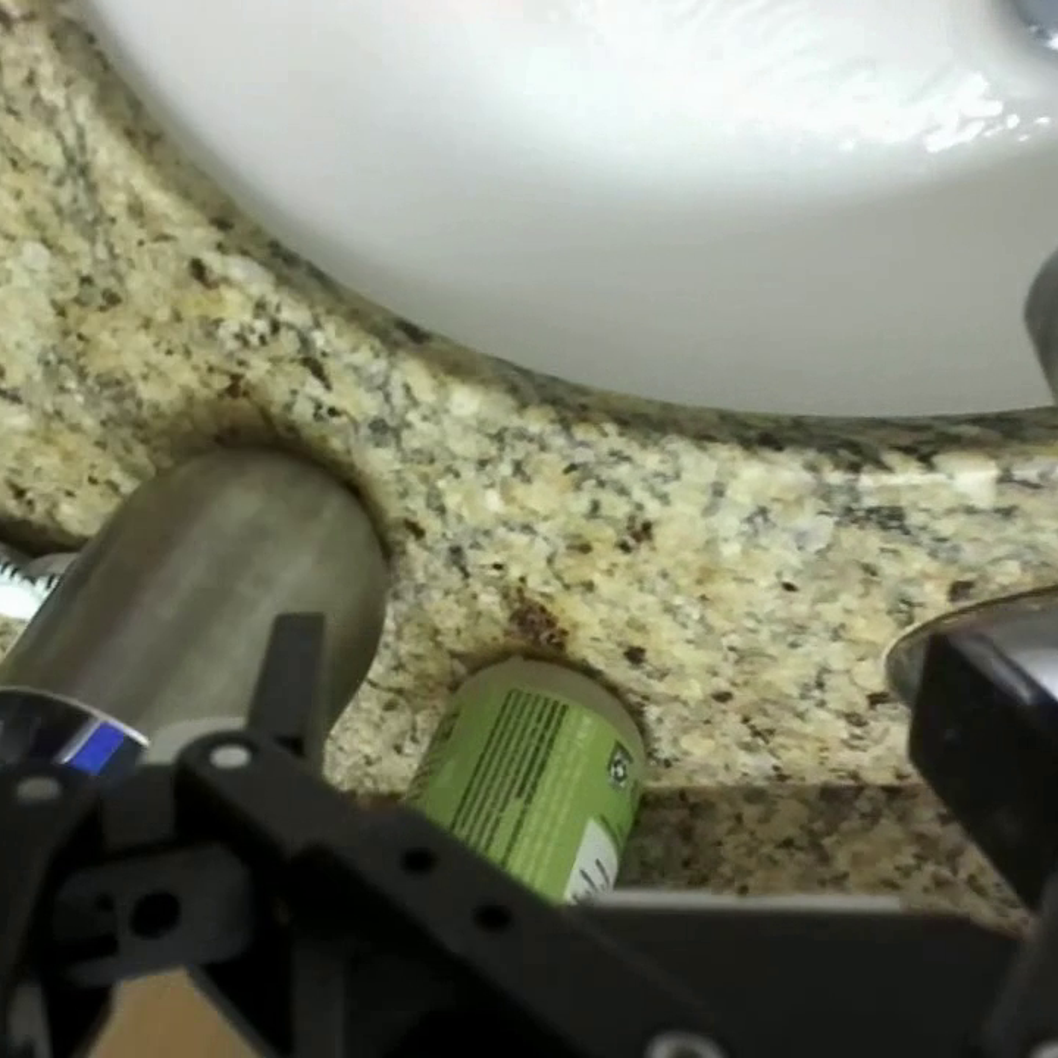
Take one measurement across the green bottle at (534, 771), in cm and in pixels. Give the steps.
Physical size ≈ 6.4 cm
Edges: (439, 726), (634, 819)
Size in the image = √((634 - 439)² + (819 - 726)²) = 216 px
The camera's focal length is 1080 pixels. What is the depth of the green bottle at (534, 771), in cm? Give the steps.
Distance from the camera = focal length × physical size / size in the image = 1080 × 6.4 / 216 = 32.0 cm
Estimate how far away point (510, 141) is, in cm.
23.8
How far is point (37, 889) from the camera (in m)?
0.092
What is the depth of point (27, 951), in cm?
8.6
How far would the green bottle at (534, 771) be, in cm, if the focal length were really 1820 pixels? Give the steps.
Distance from the camera = focal length × physical size / size in the image = 1820 × 6.4 / 216 = 53.9 cm
